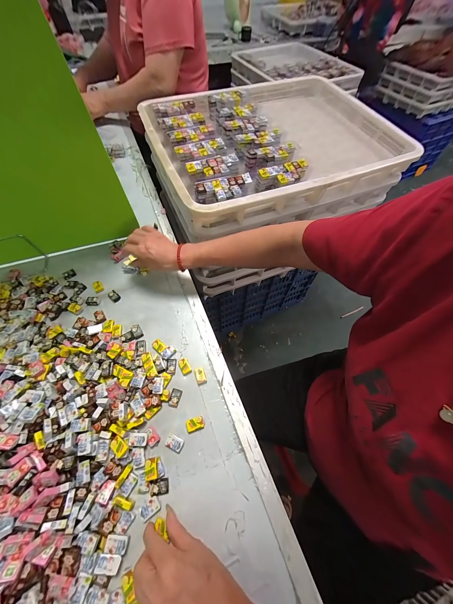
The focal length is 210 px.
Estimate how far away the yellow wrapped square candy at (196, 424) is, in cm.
34.3
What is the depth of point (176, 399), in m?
0.358
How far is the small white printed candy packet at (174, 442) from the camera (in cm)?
33.2
